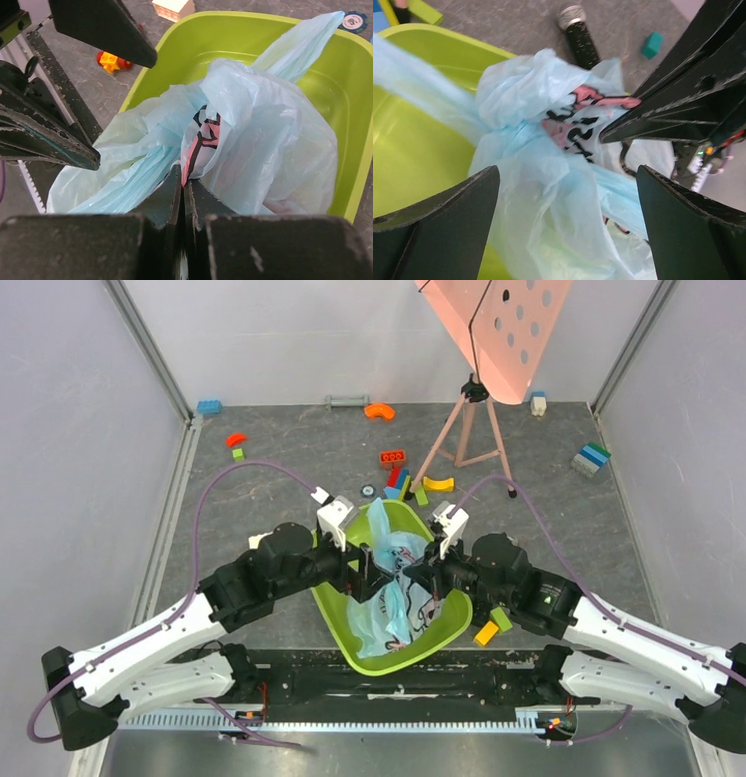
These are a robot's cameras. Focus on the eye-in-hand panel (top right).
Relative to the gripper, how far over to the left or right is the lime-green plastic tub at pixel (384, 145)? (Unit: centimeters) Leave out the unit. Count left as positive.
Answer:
+23.0
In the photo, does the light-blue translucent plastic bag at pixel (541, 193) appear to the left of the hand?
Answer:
Yep.
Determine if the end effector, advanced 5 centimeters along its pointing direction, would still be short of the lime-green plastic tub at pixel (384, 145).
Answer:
Yep.
